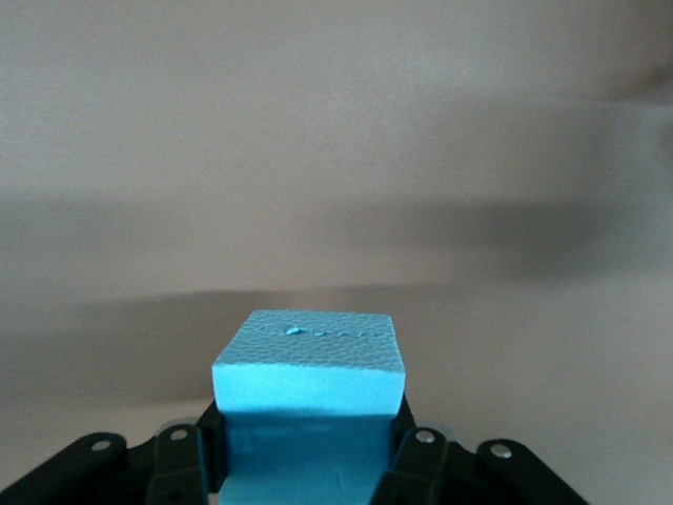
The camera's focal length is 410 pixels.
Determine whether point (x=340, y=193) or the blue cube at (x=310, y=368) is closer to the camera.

the blue cube at (x=310, y=368)

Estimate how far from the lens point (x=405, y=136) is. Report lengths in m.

0.248 meters

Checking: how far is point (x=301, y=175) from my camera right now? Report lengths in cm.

23.9 centimeters

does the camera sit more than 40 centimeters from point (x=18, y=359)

no

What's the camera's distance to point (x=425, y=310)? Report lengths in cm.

27.6 centimeters

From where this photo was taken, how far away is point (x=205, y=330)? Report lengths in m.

0.246 meters

